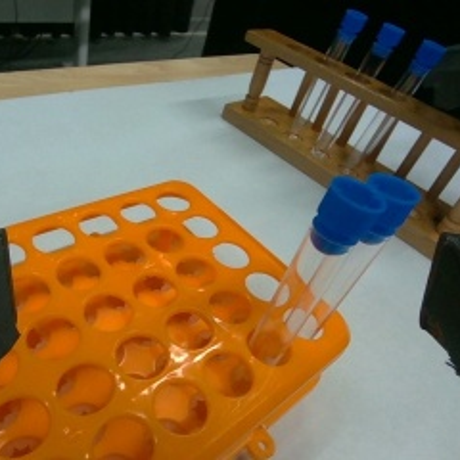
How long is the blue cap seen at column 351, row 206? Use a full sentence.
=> The maximum extent of the blue cap seen at column 351, row 206 is roughly 2.3 cm.
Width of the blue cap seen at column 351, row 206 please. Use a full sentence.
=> To grasp the blue cap seen at column 351, row 206, the gripper must open about 1.5 cm.
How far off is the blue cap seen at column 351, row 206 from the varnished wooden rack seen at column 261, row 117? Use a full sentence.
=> In the real scene, the varnished wooden rack seen at column 261, row 117 and the blue cap seen at column 351, row 206 are separated by 31.1 cm, point to point.
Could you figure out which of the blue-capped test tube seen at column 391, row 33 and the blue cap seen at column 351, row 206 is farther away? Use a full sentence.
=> Between the blue-capped test tube seen at column 391, row 33 and the blue cap seen at column 351, row 206, the one lying at greater depth is the blue-capped test tube.
